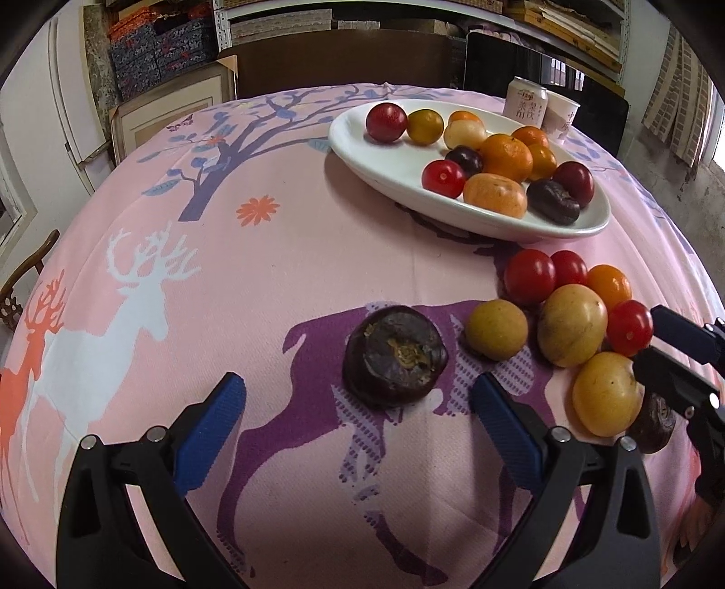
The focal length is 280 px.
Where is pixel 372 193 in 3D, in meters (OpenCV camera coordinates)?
(0.011, -0.076, 0.192)

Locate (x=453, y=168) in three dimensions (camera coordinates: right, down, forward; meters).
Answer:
(0.060, -0.083, 0.156)

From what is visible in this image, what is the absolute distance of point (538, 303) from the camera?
0.12 m

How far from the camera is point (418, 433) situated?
0.334ft

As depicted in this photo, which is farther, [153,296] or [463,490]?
[153,296]

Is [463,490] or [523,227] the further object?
[523,227]

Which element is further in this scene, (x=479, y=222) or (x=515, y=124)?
(x=515, y=124)

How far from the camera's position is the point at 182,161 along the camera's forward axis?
0.25 meters

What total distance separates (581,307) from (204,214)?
248 mm

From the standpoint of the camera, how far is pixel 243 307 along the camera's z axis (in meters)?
0.14

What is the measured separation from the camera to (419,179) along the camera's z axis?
0.20 m

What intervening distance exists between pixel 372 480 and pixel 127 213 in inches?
11.47

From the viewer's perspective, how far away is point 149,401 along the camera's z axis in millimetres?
103

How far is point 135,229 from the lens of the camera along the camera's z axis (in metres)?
0.18

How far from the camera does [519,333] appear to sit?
105mm

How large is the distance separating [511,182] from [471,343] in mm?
104

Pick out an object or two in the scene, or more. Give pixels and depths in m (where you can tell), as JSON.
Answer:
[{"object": "paper cup", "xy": [562, 115], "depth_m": 0.275}, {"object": "white oval plate", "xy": [389, 181], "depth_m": 0.142}, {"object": "wooden chair", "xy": [31, 261]}, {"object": "pink drink can", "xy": [525, 102], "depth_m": 0.271}, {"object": "dark purple fruit", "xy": [395, 355], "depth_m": 0.100}]

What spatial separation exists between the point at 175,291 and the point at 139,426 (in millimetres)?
83
